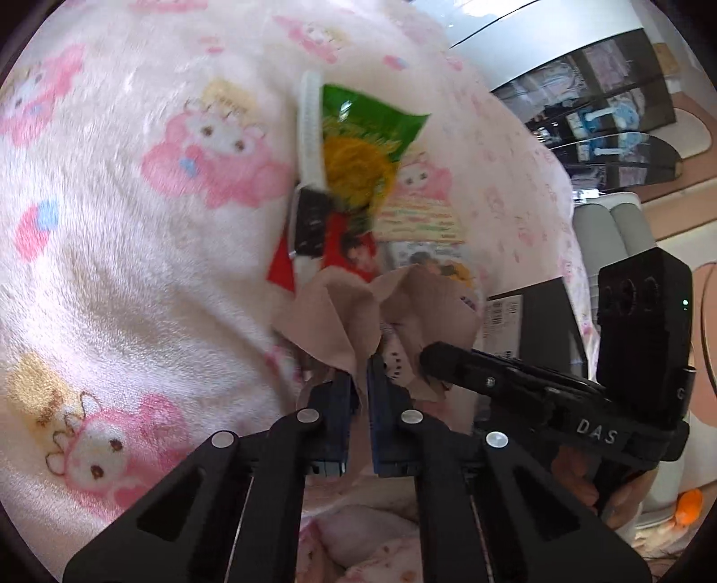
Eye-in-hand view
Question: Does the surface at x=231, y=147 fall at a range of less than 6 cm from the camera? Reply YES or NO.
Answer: NO

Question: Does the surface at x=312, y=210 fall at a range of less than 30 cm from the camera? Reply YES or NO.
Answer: YES

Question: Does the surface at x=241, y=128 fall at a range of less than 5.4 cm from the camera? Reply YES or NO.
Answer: NO

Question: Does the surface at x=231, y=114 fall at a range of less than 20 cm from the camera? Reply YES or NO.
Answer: YES

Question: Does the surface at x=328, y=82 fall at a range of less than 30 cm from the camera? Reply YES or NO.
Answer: YES

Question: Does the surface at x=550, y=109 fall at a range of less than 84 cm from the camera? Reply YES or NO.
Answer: NO

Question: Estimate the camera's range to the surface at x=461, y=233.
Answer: 27.0 cm

